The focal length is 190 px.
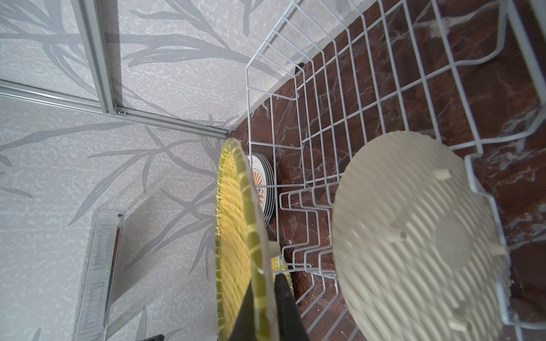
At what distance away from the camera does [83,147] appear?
59.1 cm

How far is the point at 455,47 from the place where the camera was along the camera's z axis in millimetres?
218

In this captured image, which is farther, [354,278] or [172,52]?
[172,52]

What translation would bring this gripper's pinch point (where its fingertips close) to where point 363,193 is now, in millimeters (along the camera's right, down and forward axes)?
(72, -35, 49)

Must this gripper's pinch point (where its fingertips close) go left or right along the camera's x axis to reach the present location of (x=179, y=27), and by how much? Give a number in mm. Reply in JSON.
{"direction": "left", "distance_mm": 176}

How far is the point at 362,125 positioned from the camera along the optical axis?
0.300 meters

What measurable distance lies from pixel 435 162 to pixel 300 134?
27.3cm

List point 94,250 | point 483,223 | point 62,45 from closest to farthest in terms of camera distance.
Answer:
point 483,223 → point 62,45 → point 94,250

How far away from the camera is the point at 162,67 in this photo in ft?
1.582

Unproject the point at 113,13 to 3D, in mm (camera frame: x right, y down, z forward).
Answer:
(-282, -273, 352)

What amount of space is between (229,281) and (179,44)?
46.0 cm

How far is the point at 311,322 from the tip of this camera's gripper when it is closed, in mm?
345

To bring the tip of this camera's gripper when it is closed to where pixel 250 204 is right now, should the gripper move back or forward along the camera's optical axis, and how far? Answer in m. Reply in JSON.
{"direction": "back", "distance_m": 0.019}

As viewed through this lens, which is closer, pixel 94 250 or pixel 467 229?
pixel 467 229

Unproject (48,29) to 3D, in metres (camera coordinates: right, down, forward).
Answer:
(-0.433, -0.264, 0.379)

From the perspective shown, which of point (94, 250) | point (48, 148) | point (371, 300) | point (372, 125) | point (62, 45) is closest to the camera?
point (371, 300)

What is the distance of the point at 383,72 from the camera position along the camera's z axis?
282mm

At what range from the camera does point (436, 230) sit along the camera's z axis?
0.458 ft

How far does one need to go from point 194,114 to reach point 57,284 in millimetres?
599

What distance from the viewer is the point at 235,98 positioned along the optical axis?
2.012ft

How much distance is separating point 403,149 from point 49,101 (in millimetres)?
855

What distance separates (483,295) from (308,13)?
0.431 meters

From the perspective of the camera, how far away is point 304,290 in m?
0.374

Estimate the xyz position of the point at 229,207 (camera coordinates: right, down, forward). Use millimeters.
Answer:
(-34, 30, 175)

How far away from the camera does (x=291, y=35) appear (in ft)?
1.327

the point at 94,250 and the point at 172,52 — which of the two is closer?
the point at 172,52

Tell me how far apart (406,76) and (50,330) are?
0.942 metres
